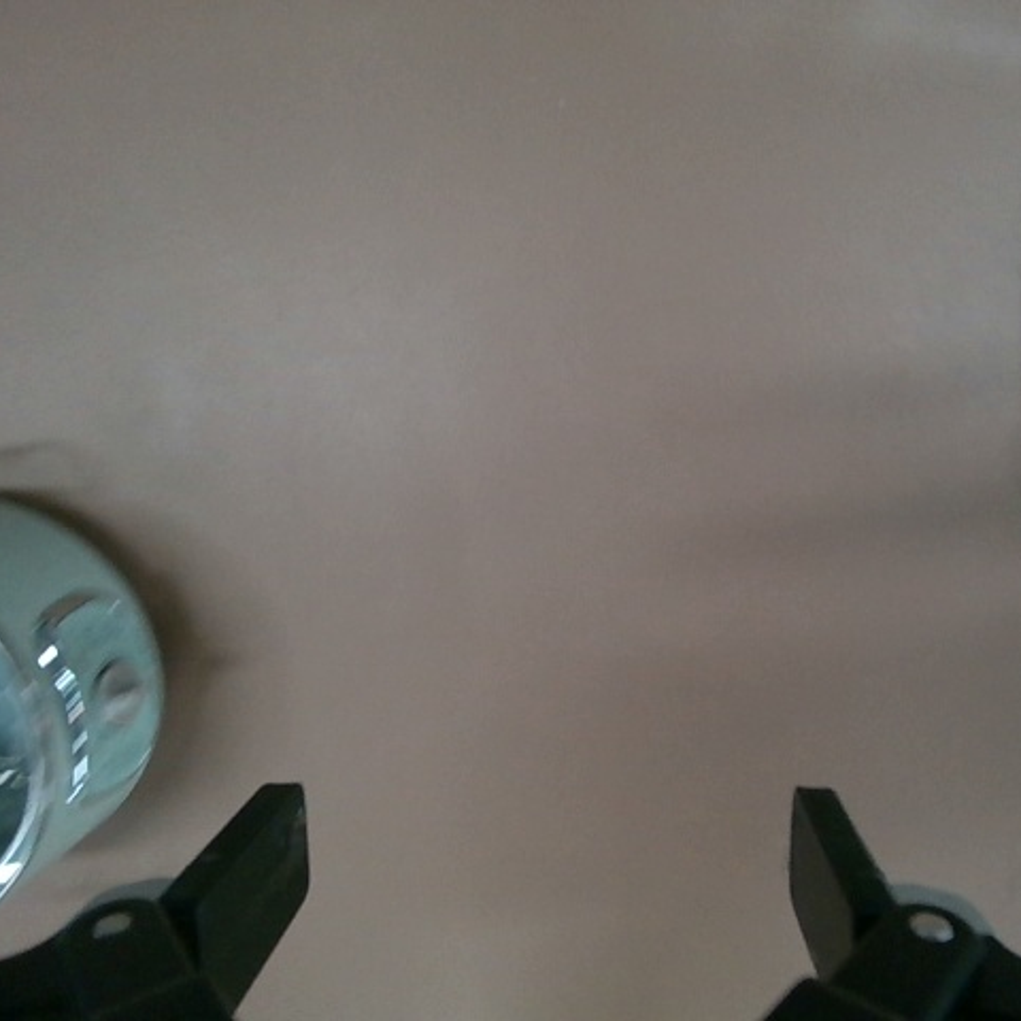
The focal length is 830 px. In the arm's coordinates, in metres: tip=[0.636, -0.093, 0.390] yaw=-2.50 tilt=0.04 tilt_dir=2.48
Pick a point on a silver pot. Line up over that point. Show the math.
Silver pot: at (20, 683)
Going straight down, the gripper lands at: (579, 537)
Error right in the picture ≈ -0.292 m
Error up in the picture ≈ -0.053 m
Picture right, in the arm's axes = (cos(yaw), sin(yaw)) = (cos(-2.50), sin(-2.50)) = (-0.801, -0.598)
Picture up, in the arm's axes = (-sin(yaw), cos(yaw)) = (0.598, -0.801)
Move = error right · picture right + error up · picture up = -0.292 · (-0.801, -0.598) + (-0.053) · (0.598, -0.801) = (0.202, 0.217) m
New position = tip + move = (0.636, -0.093) + (0.202, 0.217) = (0.838, 0.124) m
Distance to move = √(0.202² + 0.217²) = 0.296 m
Lined up already (within 0.02 m)? 0.296 ≥ 0.02, so no
